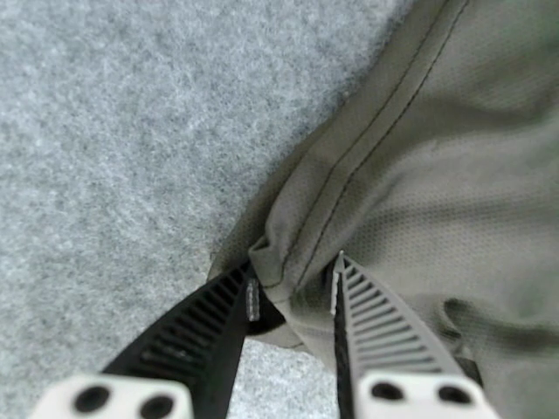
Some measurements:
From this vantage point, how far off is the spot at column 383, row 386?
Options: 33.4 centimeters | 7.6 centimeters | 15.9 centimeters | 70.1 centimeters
7.6 centimeters
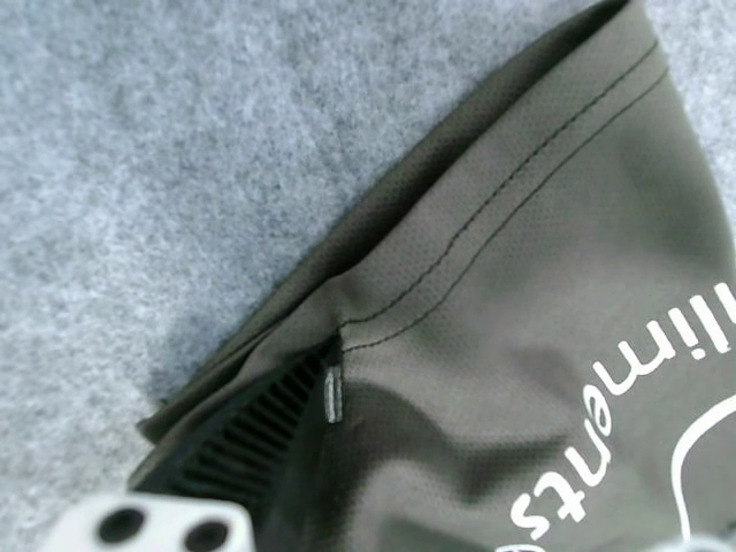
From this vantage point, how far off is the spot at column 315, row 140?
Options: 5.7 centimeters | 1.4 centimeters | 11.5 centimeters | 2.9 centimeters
11.5 centimeters
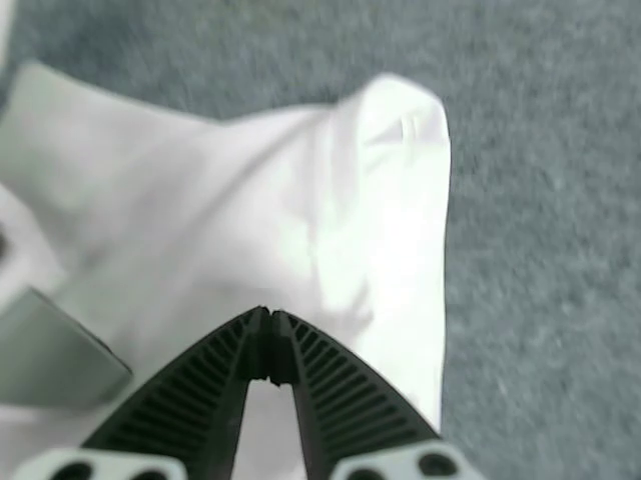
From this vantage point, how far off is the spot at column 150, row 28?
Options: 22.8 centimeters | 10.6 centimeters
22.8 centimeters
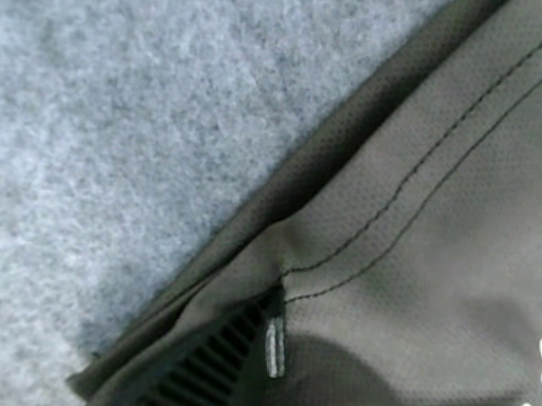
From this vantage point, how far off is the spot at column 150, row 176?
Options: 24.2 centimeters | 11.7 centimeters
11.7 centimeters
